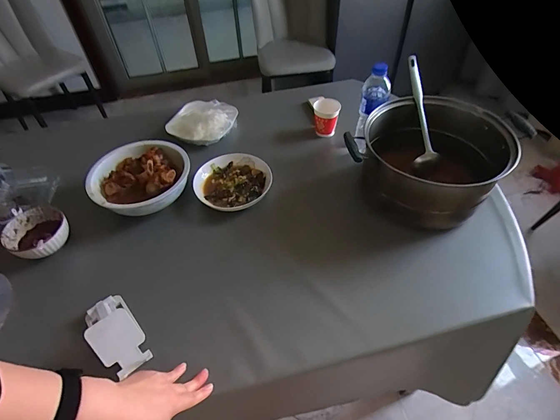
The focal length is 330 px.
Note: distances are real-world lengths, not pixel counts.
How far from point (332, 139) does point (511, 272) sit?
52.1 cm

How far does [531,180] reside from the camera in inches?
72.13

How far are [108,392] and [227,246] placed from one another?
1.266 feet

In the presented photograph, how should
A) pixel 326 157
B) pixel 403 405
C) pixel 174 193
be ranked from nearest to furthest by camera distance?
pixel 174 193, pixel 326 157, pixel 403 405

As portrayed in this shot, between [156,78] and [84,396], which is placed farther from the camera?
[156,78]

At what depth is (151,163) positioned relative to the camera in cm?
76.6

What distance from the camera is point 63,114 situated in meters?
2.39

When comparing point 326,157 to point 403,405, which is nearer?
point 326,157

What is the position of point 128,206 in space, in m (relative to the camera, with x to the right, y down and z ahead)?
(-0.314, -0.008, 0.688)

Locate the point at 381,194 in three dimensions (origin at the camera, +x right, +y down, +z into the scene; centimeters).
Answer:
(22.5, -3.4, 73.6)

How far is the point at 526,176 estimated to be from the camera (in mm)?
1843

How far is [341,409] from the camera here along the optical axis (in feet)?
3.71

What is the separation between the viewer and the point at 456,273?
64.2 centimetres

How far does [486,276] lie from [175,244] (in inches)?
24.82

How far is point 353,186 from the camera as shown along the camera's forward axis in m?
0.78

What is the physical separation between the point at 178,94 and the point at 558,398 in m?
2.73

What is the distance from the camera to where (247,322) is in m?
0.71

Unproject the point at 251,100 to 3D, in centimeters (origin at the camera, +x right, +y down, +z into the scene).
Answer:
(-8.7, -33.1, 100.2)

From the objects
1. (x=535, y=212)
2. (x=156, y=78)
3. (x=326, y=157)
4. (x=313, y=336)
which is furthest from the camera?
(x=156, y=78)

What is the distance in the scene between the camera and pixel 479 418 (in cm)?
109.6

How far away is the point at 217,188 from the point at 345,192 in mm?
300

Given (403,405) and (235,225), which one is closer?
(235,225)

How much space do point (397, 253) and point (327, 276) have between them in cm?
15.5
